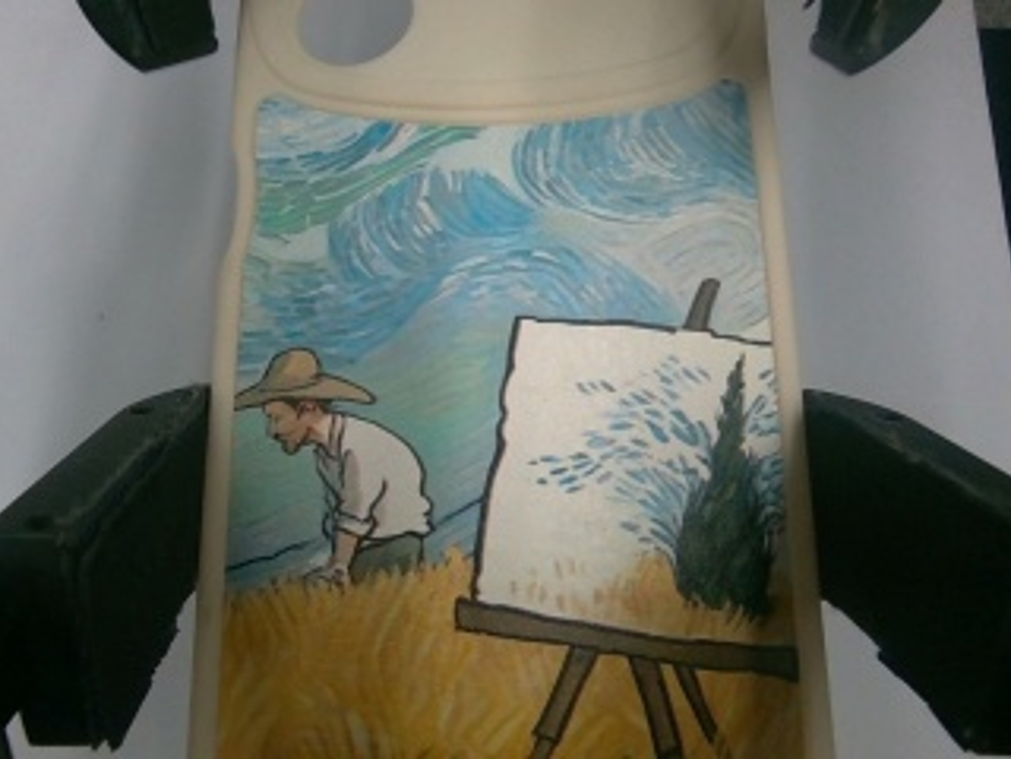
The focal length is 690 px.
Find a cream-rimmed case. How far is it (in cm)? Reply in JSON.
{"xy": [510, 567], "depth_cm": 7.6}
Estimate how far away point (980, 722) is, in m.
0.06
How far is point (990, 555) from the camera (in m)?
0.06
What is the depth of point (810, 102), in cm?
21.4
